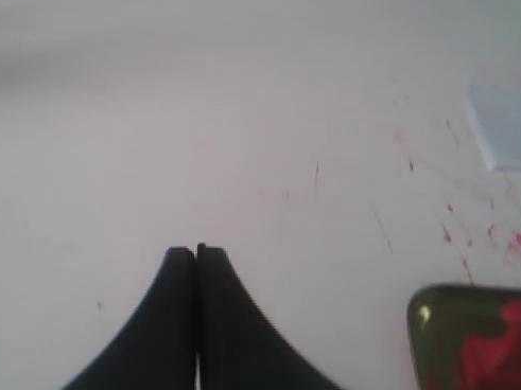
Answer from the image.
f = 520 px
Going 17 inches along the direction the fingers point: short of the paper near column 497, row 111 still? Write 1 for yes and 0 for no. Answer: 0
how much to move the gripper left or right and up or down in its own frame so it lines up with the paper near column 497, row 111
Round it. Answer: 10 inches right / 2 inches down.
